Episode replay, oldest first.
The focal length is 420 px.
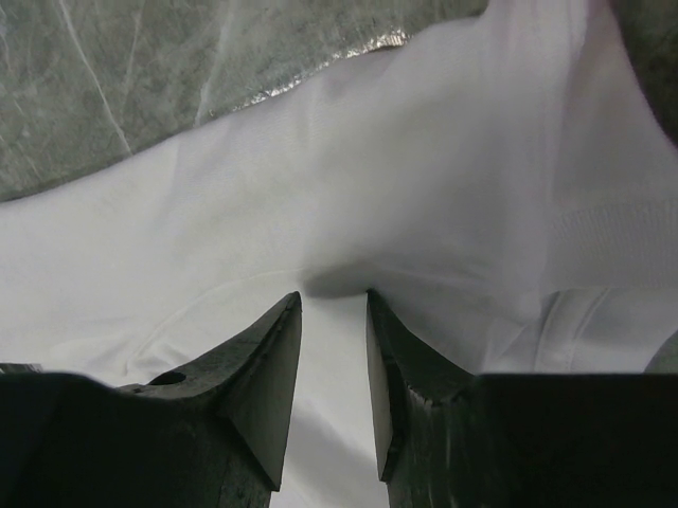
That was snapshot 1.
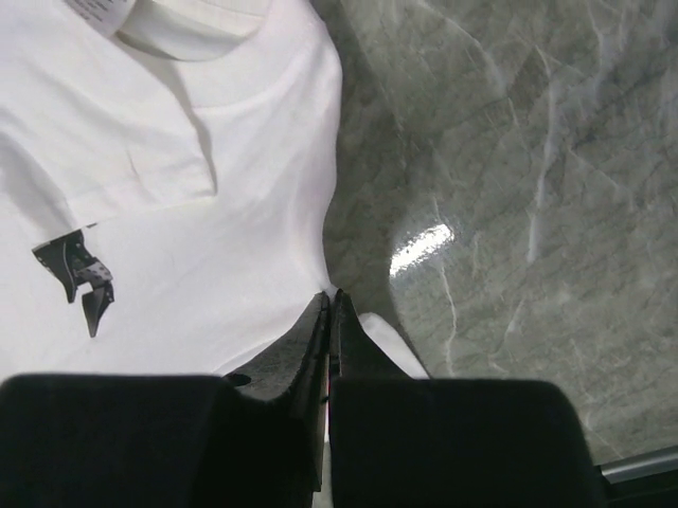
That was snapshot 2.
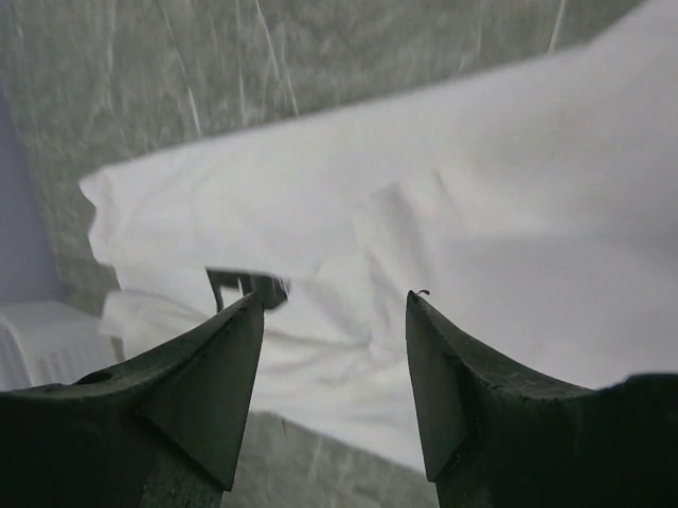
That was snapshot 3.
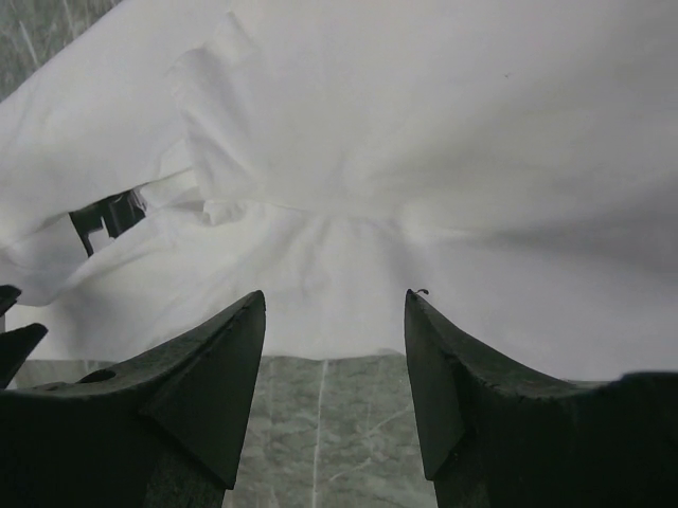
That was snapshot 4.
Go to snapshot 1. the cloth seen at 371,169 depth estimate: 4.8 inches.
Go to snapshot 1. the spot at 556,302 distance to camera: 4.9 inches.
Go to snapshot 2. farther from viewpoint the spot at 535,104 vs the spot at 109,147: The spot at 109,147.
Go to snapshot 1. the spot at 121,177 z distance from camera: 6.6 inches.
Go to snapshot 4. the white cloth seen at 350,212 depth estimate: 8.4 inches.
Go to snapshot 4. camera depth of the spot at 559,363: 7.3 inches.
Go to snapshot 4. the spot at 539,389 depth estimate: 2.5 inches.
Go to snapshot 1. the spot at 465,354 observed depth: 5.6 inches.
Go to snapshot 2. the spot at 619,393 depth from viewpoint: 8.8 inches.
